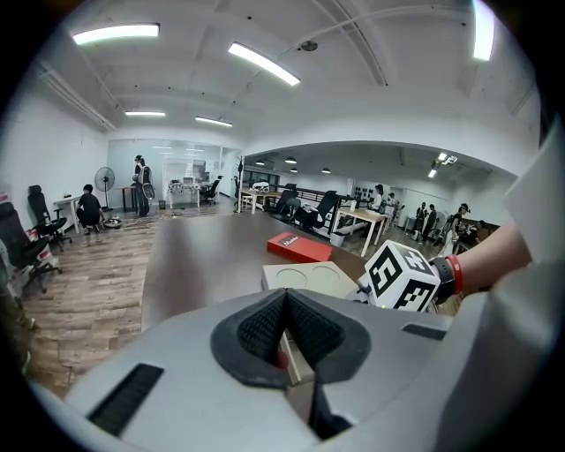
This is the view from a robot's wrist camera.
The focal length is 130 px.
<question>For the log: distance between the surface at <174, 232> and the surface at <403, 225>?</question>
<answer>7.23 m</answer>
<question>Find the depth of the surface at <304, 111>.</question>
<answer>2.71 m</answer>
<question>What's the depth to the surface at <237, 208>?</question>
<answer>4.27 m</answer>
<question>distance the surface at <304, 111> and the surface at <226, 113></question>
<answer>2.86 m</answer>
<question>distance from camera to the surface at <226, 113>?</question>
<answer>3.60 m</answer>
